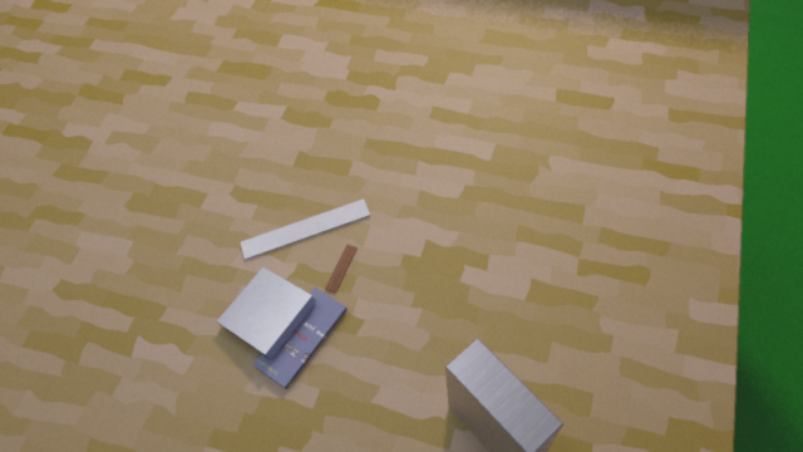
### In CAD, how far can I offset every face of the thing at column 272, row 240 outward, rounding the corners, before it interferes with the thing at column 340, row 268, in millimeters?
Roughly 28 mm

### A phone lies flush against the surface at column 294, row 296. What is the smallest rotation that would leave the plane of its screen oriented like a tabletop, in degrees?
Roughly 9°

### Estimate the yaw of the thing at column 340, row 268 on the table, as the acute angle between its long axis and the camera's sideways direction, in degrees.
Roughly 68°

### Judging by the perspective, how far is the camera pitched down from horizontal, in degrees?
Roughly 60°

